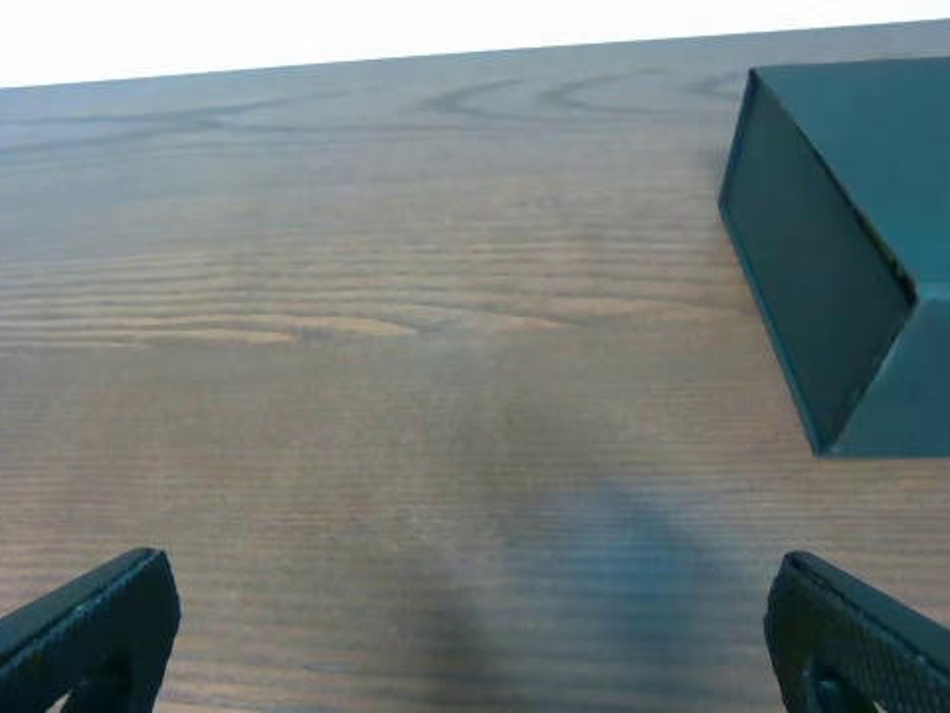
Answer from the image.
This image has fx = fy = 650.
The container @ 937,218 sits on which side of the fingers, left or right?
right
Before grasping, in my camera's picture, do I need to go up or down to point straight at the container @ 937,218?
up
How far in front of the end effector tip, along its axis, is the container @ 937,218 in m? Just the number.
0.139
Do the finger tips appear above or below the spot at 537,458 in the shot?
below
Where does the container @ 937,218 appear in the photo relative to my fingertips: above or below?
above
